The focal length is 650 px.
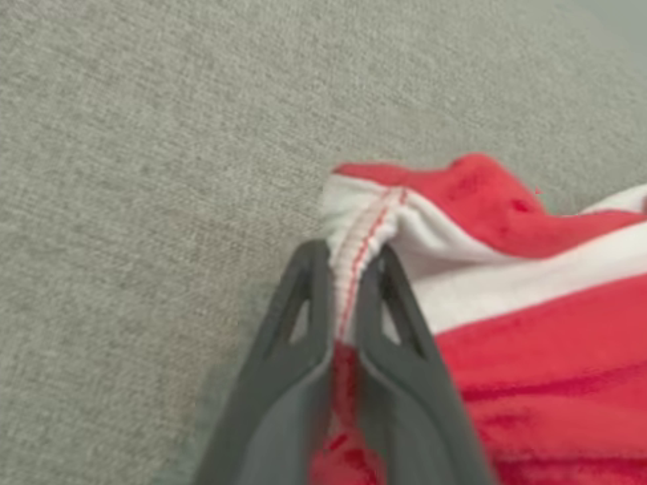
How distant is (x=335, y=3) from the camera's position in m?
0.197

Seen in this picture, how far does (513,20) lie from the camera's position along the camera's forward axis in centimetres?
26.0

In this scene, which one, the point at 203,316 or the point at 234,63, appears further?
the point at 234,63

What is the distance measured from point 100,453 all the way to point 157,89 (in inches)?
3.14

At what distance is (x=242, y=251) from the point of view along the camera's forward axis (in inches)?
5.44

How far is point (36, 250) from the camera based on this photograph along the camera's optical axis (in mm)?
117

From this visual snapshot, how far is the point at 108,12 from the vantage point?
0.490 feet

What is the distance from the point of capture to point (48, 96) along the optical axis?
0.432 feet

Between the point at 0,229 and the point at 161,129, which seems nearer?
the point at 0,229

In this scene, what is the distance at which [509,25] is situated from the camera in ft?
0.835

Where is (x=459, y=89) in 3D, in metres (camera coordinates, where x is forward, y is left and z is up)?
(0.209, -0.045, 0.050)

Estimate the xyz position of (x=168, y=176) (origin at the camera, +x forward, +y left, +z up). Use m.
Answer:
(0.137, 0.033, 0.014)

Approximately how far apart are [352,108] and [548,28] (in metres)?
0.142

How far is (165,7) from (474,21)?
0.129 metres

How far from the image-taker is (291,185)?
0.502ft

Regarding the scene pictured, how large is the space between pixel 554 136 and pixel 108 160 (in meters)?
0.158

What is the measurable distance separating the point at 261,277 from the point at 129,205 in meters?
0.031

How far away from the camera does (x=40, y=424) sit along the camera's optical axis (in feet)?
0.346

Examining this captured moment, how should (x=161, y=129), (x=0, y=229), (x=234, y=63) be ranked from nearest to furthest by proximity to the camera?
(x=0, y=229), (x=161, y=129), (x=234, y=63)

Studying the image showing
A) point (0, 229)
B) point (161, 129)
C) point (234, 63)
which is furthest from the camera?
point (234, 63)

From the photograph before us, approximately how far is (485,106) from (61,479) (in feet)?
0.547

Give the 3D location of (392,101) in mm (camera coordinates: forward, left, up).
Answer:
(188, -21, 42)
